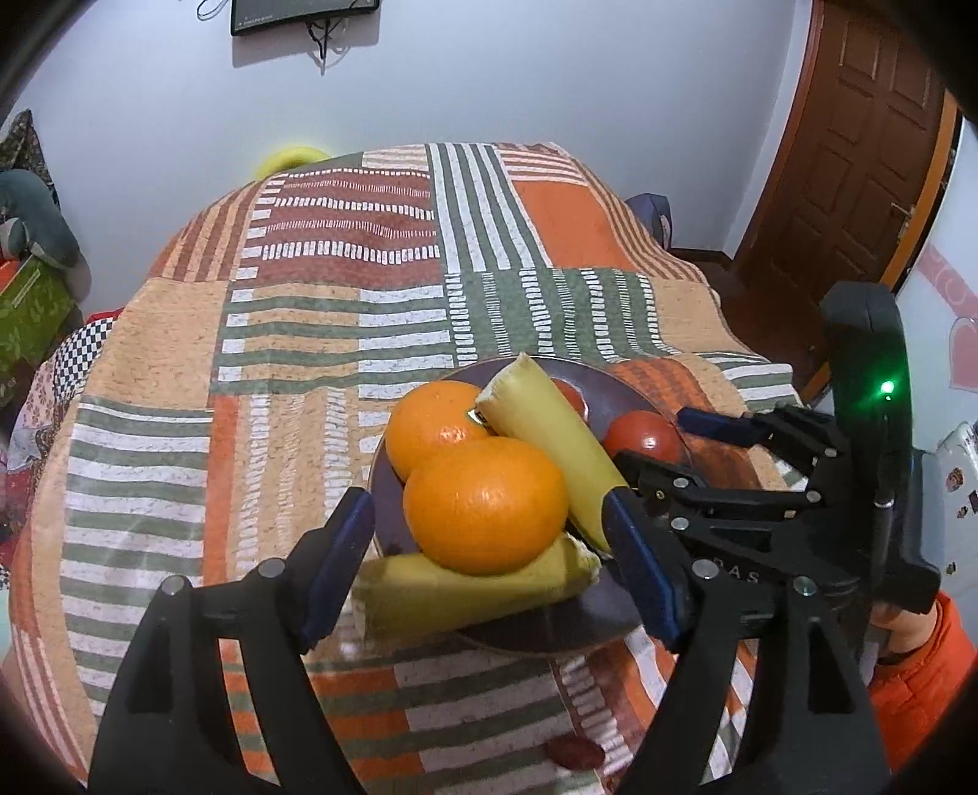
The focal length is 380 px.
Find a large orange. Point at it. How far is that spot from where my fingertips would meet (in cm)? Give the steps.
Where the fingertips would meet: pixel (489, 492), depth ≈ 13.1 cm
Large orange: pixel (487, 503), depth ≈ 12.3 cm
Forward = object depth - fingertip depth = 12.3 - 13.1 = -0.8 cm
Right of the fingertips ≈ -0.1 cm
Down from the fingertips ≈ 0.2 cm
Distance = sqrt(forward^2 + right^2 + down^2) = sqrt((-0.8)^2 + (-0.1)^2 + 0.2^2) = 0.8 cm
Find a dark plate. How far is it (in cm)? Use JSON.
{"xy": [599, 616], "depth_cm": 16.0}
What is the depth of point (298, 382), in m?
0.262
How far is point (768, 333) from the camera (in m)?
1.514
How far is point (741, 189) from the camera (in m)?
1.466
